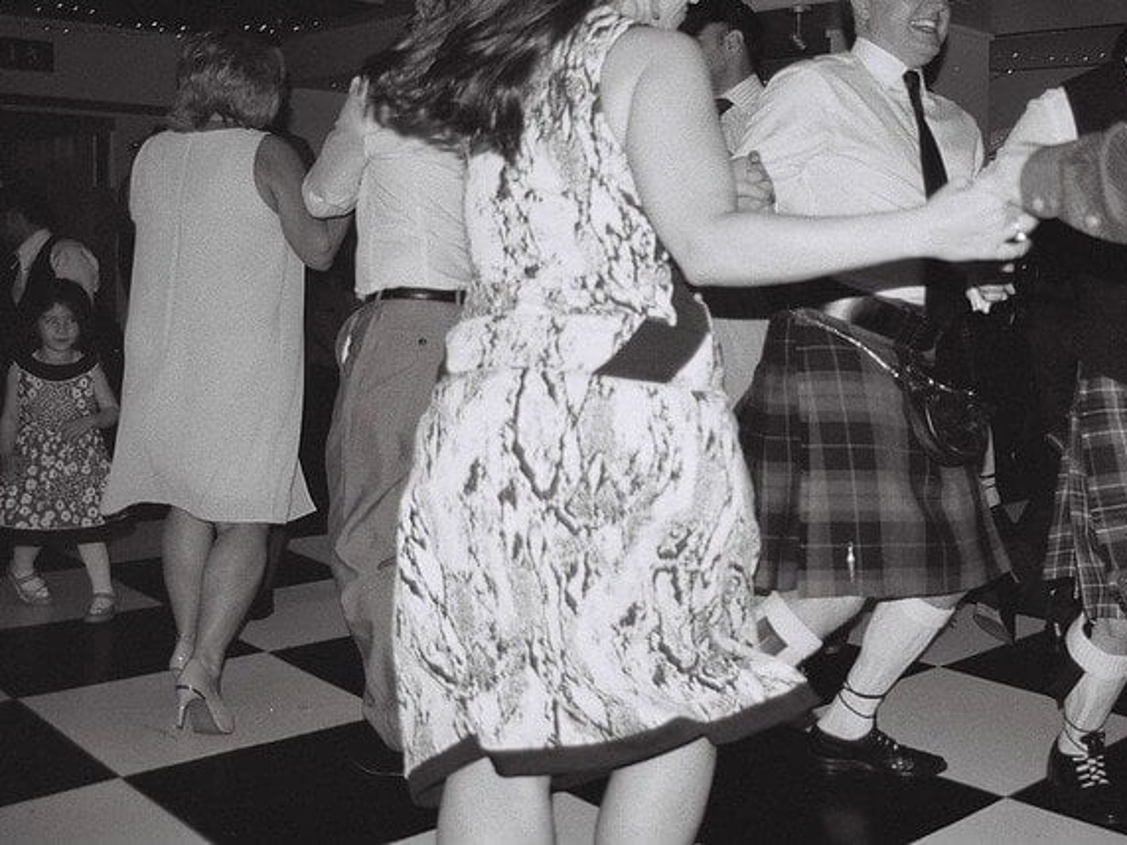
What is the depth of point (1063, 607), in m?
2.414
